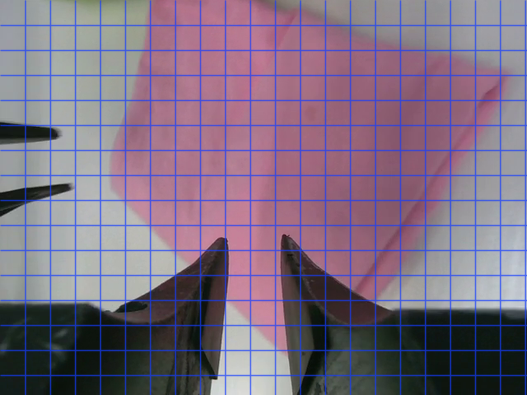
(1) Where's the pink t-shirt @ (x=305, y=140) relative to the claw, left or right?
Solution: Right.
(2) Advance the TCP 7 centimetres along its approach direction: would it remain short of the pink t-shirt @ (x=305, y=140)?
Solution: Yes.
